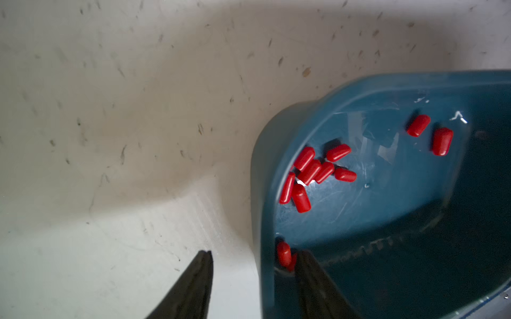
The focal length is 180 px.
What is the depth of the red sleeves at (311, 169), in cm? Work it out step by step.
Real size ≈ 1.9 cm
Edges: (302, 181), (319, 161)
Size in the image = √((319 - 302)² + (181 - 161)²) = 26 px
Depth = focal length · real size / size in the image = 180 · 1.9 / 26 = 13.2 cm
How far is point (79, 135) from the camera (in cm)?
9.6
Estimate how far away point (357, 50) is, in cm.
12.4
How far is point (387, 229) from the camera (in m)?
0.186
